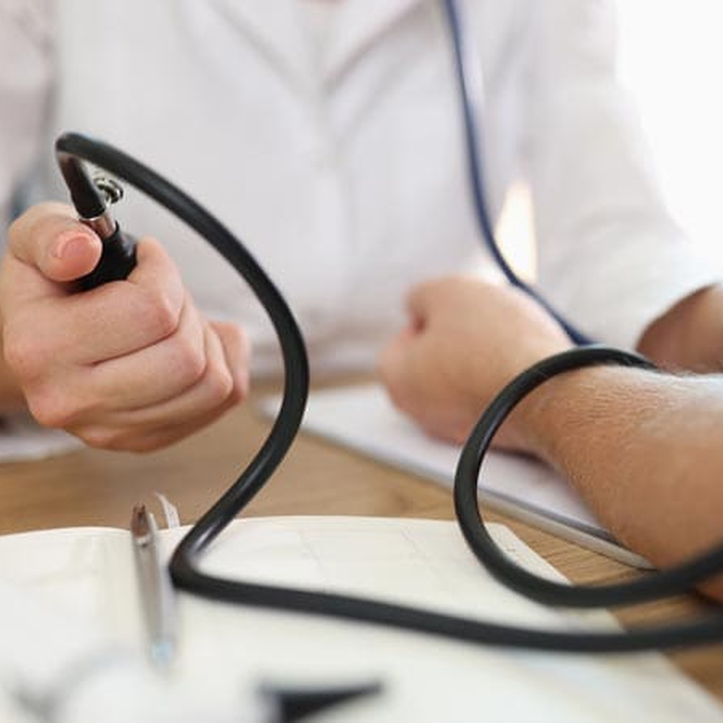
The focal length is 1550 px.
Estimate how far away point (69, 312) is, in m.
0.880
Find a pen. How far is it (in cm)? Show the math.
Location: (153, 590)
Edge pixels: (140, 505), (166, 667)
Size in pixels = √((166 - 140)² + (667 - 505)²) = 164 px
Physical size ≈ 7.5 cm
Distance from the camera = focal length · physical size / size in pixels = 1550 · 7.5 / 164 = 70.9 cm
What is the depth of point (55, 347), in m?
0.880
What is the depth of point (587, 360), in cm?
89.4
